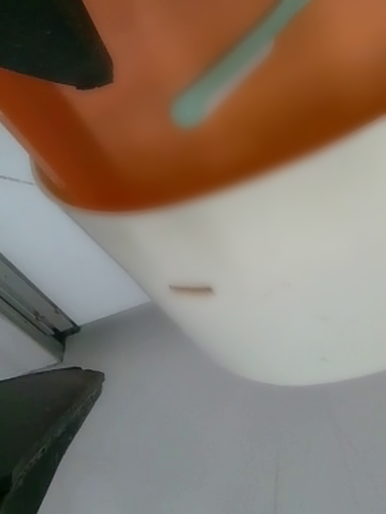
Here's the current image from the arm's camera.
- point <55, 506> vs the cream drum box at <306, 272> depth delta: 0.341 m.
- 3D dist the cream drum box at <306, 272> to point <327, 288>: 0.017 m.
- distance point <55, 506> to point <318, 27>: 0.537 m.
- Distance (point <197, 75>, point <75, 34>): 0.118 m.
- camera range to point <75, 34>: 0.113 m.
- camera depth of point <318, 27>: 0.213 m.
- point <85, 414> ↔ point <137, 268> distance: 0.122 m.
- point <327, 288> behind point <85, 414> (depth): 0.105 m.
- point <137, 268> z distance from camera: 0.240 m.
